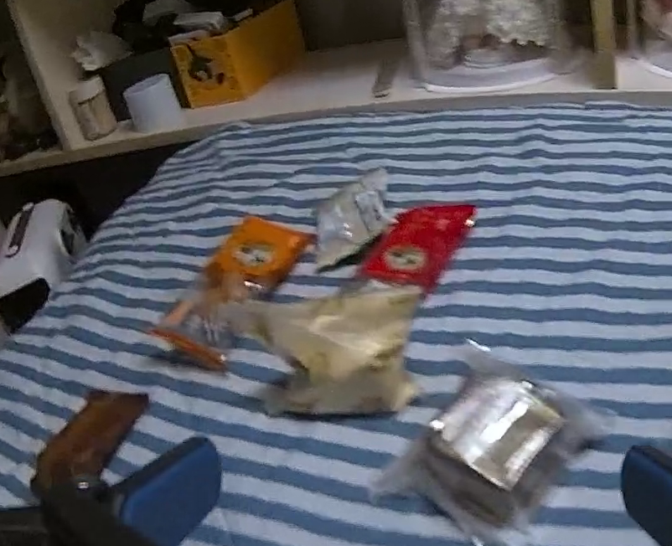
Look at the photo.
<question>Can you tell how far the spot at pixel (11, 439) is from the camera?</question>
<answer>Around 35.9 centimetres.</answer>
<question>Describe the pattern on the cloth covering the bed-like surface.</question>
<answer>Blue and white stripes.</answer>
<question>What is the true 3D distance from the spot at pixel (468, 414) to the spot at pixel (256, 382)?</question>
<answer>Around 13.6 centimetres.</answer>
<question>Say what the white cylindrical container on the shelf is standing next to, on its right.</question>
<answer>It is next to a yellow box with a dark design.</answer>
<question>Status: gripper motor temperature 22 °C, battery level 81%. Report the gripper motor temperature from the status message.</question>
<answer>The gripper motor temperature is 22 °C.</answer>
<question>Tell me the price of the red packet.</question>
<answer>Can't tell from the photo.</answer>
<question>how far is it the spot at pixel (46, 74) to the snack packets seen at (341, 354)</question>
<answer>Around 66.7 centimetres.</answer>
